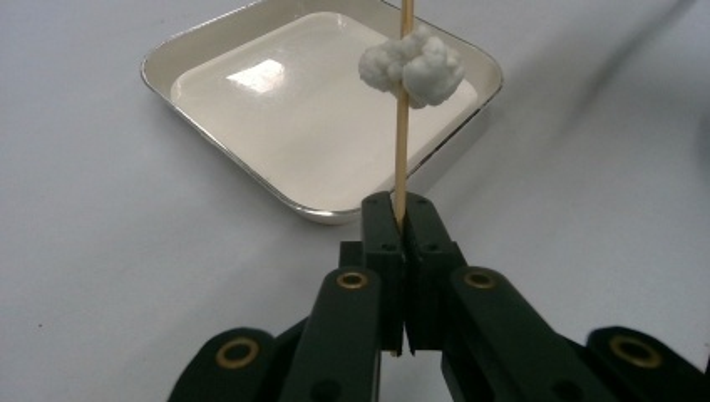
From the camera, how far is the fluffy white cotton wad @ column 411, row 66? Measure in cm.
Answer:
9.0 cm.
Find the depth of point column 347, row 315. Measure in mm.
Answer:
61 mm.
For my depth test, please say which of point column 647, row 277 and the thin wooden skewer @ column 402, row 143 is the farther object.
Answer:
Point column 647, row 277.
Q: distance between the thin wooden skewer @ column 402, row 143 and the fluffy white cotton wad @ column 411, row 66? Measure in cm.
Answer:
1.9 cm.
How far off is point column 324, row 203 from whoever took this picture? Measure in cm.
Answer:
16.1 cm.
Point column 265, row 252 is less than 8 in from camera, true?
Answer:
Yes.
